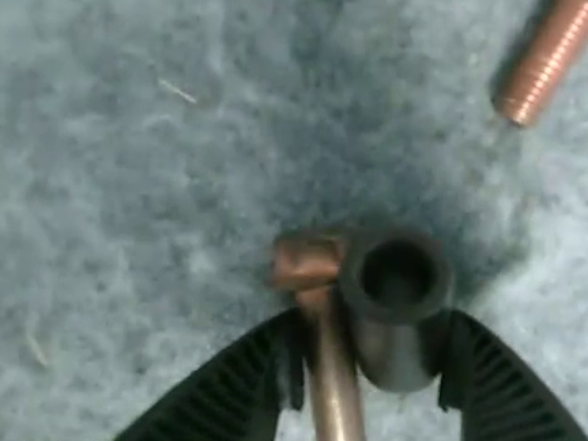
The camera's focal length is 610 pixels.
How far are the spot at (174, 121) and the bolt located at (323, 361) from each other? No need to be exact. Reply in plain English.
The distance from the spot at (174, 121) to the bolt located at (323, 361) is 6 cm.
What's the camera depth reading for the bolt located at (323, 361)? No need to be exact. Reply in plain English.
The bolt located at (323, 361) lies at roughly 11 cm from the camera.
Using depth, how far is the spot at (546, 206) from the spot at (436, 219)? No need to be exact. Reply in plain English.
A string stretched from the spot at (546, 206) to the spot at (436, 219) would measure 2 cm.
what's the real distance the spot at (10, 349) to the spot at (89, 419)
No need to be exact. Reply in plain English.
The segment joining the spot at (10, 349) and the spot at (89, 419) has a length of 2 cm.
